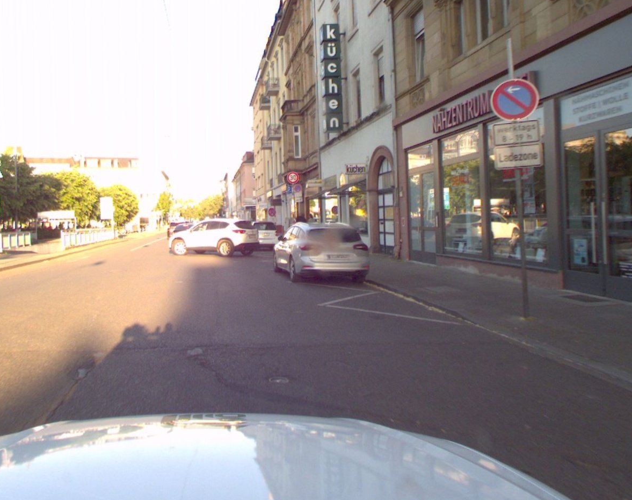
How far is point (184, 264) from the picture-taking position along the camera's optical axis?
57.5 ft

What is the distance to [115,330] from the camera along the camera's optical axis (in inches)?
269

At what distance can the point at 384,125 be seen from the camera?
776 inches

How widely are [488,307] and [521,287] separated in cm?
254

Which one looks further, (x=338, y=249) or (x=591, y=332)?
(x=338, y=249)

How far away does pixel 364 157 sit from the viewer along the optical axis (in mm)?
22220

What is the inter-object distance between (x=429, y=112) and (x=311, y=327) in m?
10.3

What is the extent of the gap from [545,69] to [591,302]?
447 centimetres

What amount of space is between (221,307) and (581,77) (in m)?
7.25

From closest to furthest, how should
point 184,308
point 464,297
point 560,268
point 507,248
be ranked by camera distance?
point 184,308 < point 464,297 < point 560,268 < point 507,248

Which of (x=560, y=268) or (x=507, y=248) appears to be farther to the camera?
(x=507, y=248)

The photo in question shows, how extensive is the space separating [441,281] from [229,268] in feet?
21.9

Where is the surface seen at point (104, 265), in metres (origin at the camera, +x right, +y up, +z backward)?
(-7.63, -0.60, -17.57)

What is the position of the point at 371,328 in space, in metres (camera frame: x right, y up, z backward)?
(0.66, -1.04, -7.59)

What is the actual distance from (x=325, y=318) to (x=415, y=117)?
411 inches

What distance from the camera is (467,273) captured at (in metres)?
13.9

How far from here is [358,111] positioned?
76.3ft

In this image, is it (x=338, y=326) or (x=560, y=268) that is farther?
(x=560, y=268)

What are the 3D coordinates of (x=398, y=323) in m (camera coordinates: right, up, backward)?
(1.07, -1.03, -8.07)

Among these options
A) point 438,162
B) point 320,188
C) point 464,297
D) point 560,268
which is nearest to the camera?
point 464,297

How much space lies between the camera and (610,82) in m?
9.62

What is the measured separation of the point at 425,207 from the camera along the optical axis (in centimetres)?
1690

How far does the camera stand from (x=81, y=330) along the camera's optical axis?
6.78 m
